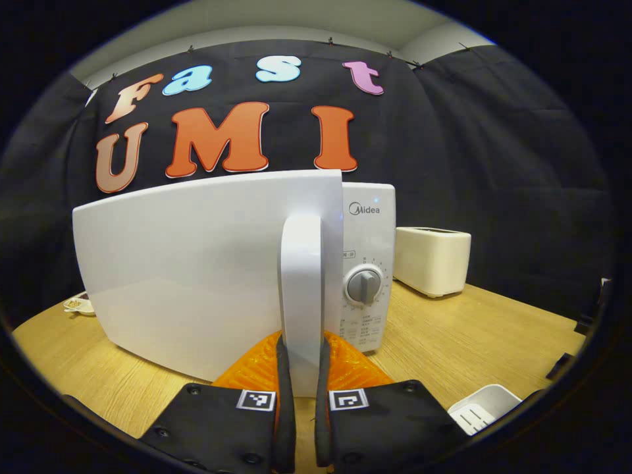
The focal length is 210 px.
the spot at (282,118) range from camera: 63.1 cm
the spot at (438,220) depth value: 74.9 cm
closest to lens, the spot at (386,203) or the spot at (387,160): the spot at (386,203)
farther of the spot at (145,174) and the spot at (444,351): the spot at (145,174)
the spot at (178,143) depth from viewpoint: 55.0 cm
